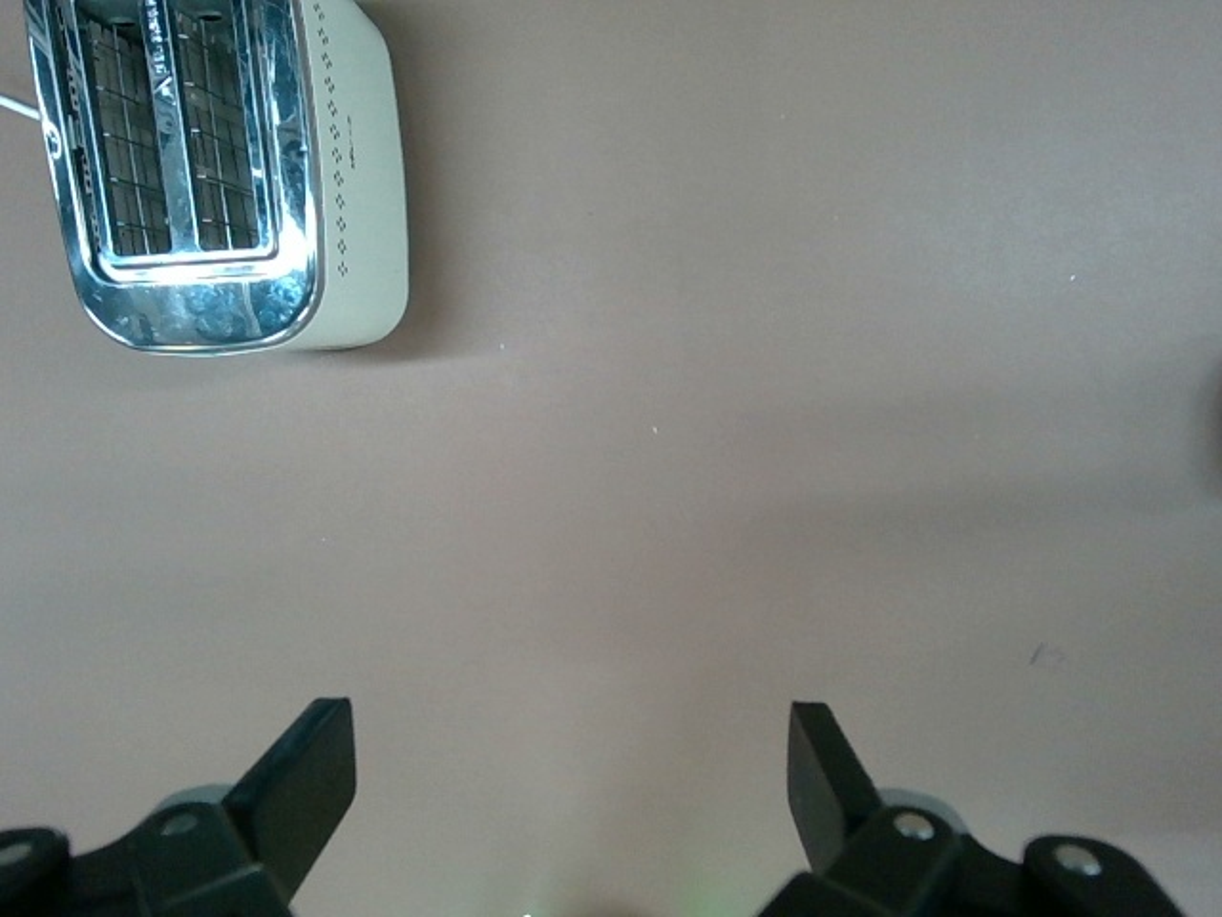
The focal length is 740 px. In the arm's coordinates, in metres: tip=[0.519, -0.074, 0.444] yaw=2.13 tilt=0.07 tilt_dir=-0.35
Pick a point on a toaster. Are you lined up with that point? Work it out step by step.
Toaster: pixel (222, 132)
Going straight down, the gripper lands at: (636, 470)
Gap right in the image ≈ -0.236 m
Gap up in the image ≈ 0.228 m
Image right, in the arm's axes = (cos(yaw), sin(yaw)) = (cos(2.13), sin(2.13)) = (-0.531, 0.848)
Image up, in the arm's axes = (-sin(yaw), cos(yaw)) = (-0.848, -0.531)
Move = gap right × image right + gap up × image up = -0.236 × (-0.531, 0.848) + 0.228 × (-0.848, -0.531) = (-0.068, -0.321) m
New position = tip + move = (0.519, -0.074) + (-0.068, -0.321) = (0.451, -0.395) m
Distance to move = √((-0.068)² + (-0.321)²) = 0.328 m
Lined up (within 0.02 m)? 0.328 ≥ 0.02, so no
